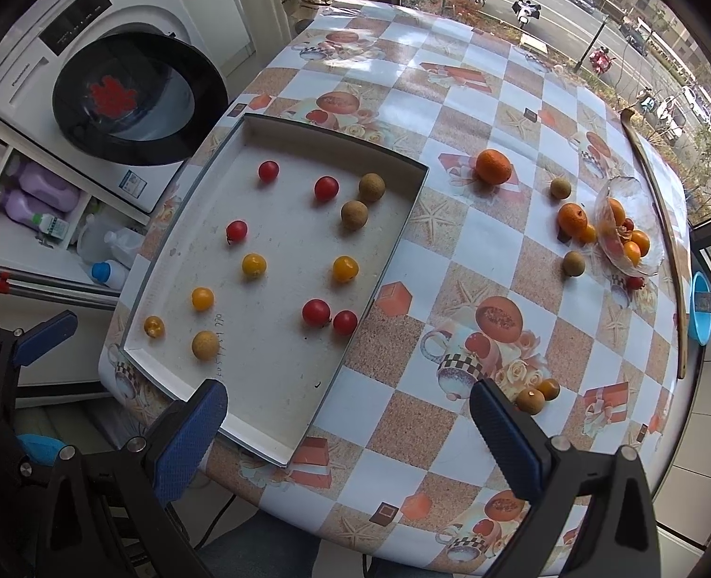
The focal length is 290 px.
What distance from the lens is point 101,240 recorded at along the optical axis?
66.1cm

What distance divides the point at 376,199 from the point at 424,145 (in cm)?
9.4

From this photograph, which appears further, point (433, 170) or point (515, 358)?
point (433, 170)

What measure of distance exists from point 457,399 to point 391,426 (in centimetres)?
6.5

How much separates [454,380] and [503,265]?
0.393 feet

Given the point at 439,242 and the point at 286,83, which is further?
the point at 286,83

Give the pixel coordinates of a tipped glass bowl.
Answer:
(637, 185)

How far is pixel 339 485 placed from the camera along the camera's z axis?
0.739ft

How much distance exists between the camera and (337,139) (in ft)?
0.845

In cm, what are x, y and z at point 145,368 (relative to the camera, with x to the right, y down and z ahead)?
(-21.0, 7.7, 22.5)

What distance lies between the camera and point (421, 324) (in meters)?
0.251

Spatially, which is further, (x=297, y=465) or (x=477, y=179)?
(x=477, y=179)

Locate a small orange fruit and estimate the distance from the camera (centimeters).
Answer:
(549, 389), 21.8 centimeters

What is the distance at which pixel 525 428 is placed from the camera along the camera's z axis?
0.234ft

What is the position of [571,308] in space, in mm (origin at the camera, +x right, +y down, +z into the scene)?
(231, 19, 246)

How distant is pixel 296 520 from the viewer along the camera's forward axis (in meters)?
0.218

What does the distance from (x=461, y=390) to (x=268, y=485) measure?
20.6cm

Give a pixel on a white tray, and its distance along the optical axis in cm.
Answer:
(270, 444), 22.5 cm

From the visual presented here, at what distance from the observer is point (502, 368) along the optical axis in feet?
0.790

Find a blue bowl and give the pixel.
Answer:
(700, 327)

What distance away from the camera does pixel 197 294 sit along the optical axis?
24.0cm
